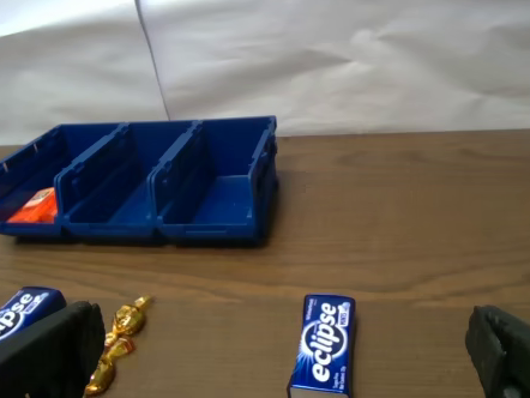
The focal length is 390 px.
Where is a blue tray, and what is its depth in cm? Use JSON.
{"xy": [173, 180], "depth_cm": 40.2}
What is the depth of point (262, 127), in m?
0.481
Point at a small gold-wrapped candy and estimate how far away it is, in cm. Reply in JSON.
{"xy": [130, 314], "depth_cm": 31.6}
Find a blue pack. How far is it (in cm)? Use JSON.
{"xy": [321, 375], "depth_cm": 24.2}
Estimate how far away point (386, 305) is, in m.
0.316
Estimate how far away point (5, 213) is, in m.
0.427
